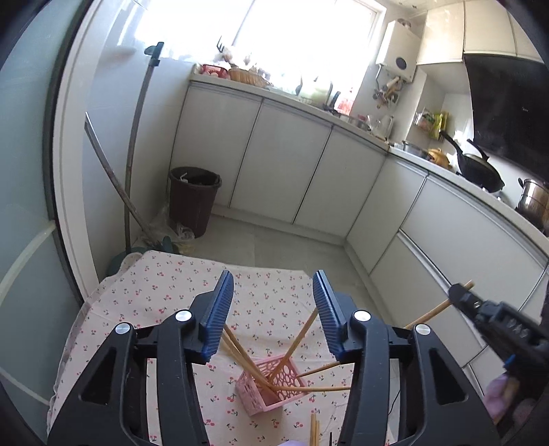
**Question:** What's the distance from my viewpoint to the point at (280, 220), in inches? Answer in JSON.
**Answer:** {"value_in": 51.9}

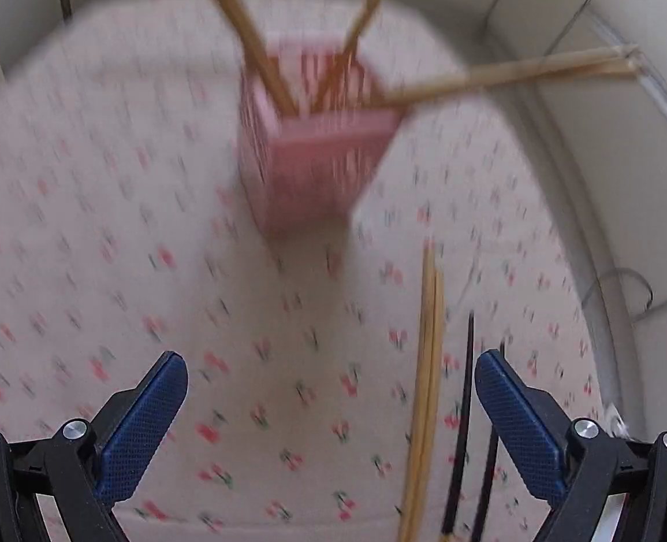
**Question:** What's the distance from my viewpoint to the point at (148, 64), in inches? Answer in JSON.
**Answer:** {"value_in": 10.7}

